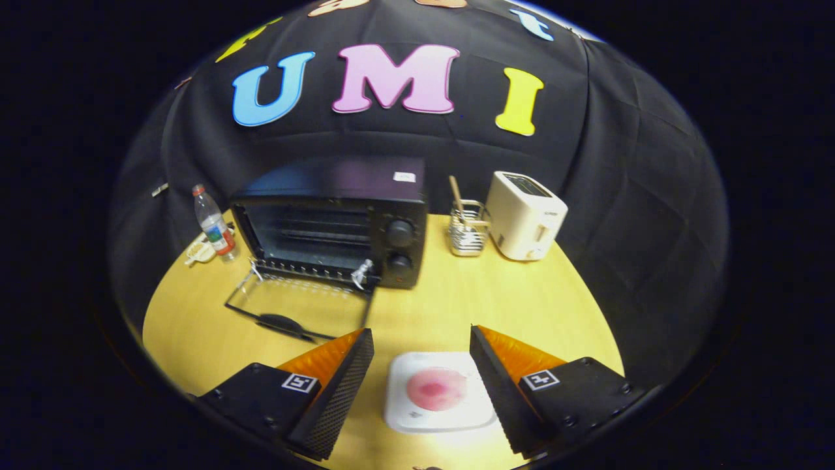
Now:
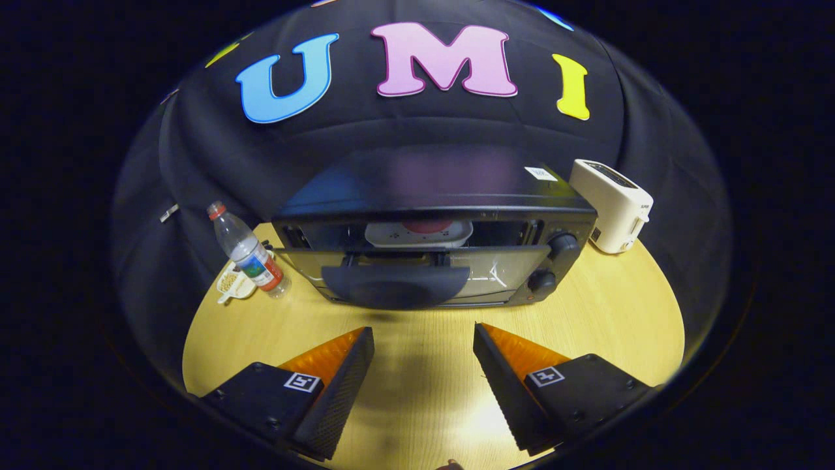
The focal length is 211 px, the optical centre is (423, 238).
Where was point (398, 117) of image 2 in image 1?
[346, 130]
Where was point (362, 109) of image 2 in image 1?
[319, 122]
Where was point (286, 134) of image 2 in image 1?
[260, 137]
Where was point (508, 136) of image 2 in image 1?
[444, 152]
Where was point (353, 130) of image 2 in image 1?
[309, 140]
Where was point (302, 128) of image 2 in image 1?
[271, 133]
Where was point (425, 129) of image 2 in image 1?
[366, 143]
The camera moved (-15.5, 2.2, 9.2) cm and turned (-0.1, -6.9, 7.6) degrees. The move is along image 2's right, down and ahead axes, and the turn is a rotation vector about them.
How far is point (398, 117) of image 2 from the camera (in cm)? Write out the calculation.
Match in image 1: (346, 130)
Lens distortion: too large to triangulate
Depth ~ 46.9 cm
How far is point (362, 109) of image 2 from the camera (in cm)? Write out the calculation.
Match in image 1: (319, 122)
Lens distortion: too large to triangulate
Depth ~ 44.0 cm
